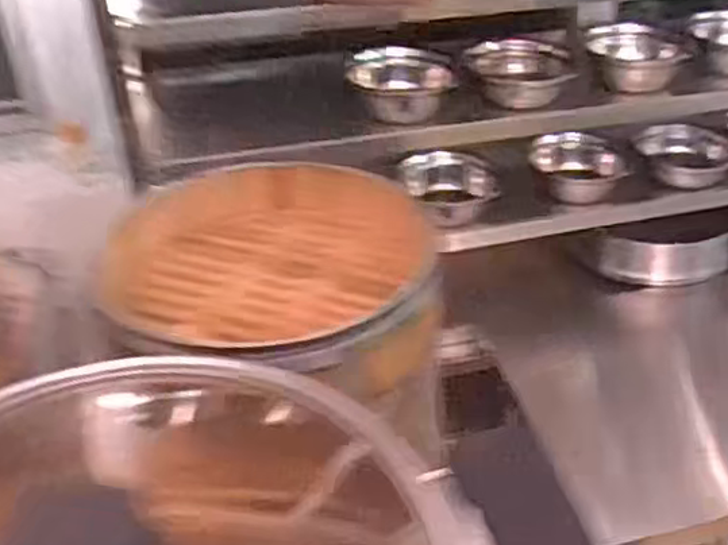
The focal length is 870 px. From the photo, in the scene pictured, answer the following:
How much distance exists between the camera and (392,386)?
0.51m

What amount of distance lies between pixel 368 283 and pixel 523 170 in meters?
0.91

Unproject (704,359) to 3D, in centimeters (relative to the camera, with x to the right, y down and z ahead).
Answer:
(65.8, 16.9, 163.4)

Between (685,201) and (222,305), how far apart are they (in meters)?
0.95

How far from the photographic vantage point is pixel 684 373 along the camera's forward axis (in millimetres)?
1471

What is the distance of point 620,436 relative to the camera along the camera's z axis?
4.733 ft

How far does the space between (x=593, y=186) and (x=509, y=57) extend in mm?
250

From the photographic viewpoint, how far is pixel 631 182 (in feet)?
4.11

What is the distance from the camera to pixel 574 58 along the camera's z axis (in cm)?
110.0

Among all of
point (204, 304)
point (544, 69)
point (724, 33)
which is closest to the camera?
point (204, 304)

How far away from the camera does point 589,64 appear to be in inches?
43.75

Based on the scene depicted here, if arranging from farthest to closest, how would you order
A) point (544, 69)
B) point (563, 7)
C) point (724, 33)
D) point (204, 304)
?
1. point (563, 7)
2. point (724, 33)
3. point (544, 69)
4. point (204, 304)

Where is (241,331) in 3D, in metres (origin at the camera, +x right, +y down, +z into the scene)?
(-0.073, 0.035, 0.532)

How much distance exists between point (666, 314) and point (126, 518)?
3.966 feet

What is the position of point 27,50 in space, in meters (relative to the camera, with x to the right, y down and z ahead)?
(-0.442, -0.294, 1.199)

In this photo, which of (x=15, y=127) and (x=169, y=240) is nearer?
(x=169, y=240)

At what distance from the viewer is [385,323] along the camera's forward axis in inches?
19.75

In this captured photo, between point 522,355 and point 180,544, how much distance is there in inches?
42.77

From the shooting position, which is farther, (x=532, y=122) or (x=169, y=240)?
(x=532, y=122)

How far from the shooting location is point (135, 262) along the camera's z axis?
0.60 metres

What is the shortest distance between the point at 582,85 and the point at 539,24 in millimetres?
286

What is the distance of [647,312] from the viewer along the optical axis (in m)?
1.37

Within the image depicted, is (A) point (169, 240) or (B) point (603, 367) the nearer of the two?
(A) point (169, 240)
